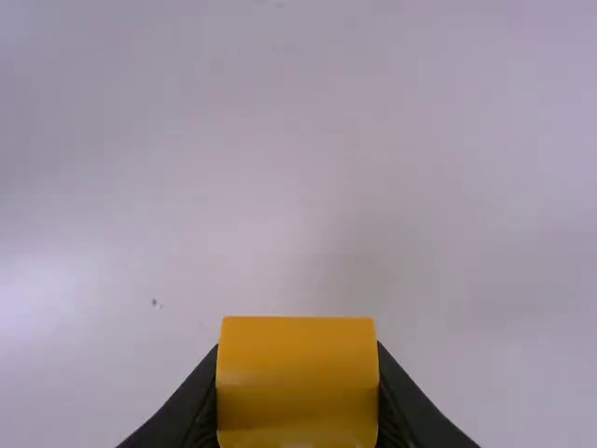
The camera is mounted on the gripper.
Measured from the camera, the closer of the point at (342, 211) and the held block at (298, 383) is the held block at (298, 383).
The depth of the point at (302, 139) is 0.20 meters.
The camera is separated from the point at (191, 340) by 0.20 meters.
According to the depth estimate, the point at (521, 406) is 0.18 meters from the camera.
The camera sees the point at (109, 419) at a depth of 0.21 meters.
